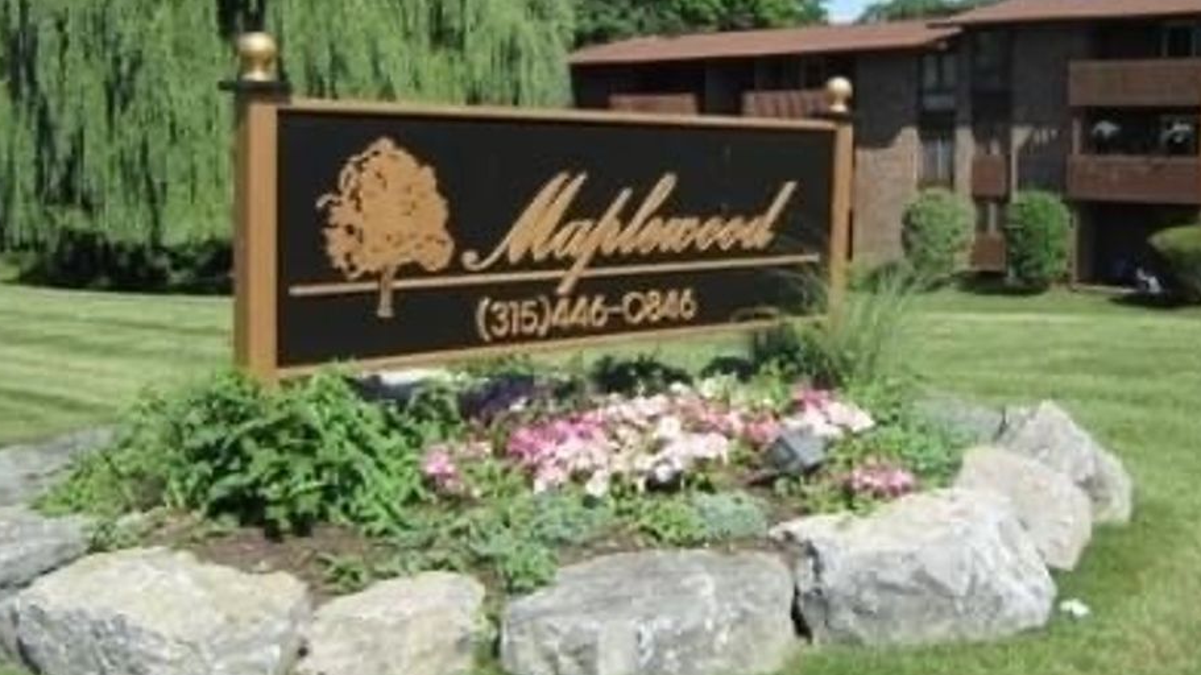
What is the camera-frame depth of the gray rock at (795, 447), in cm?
638.3
